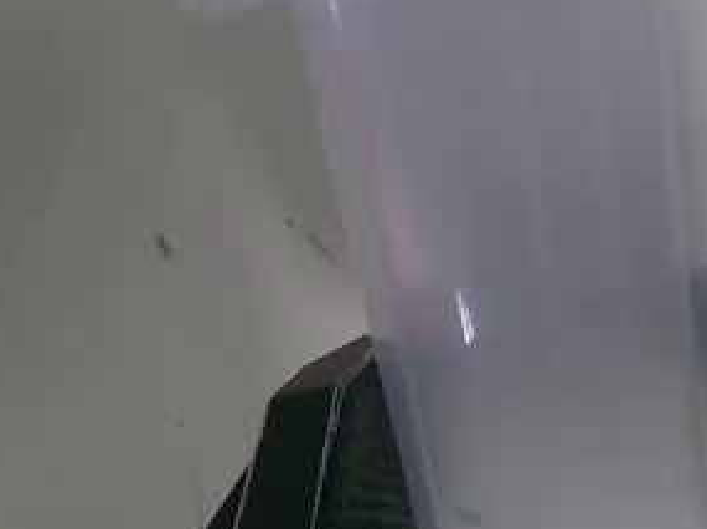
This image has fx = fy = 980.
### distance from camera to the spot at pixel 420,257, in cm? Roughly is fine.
Its depth is about 8 cm.

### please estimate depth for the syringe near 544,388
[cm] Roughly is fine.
It's about 8 cm away.

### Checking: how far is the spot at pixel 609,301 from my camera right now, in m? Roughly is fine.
Looks like 0.08 m.

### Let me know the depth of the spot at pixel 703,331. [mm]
The depth is 84 mm.

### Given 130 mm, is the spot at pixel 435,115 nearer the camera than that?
Yep

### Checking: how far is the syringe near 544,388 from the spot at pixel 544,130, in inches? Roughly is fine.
approx 1 in

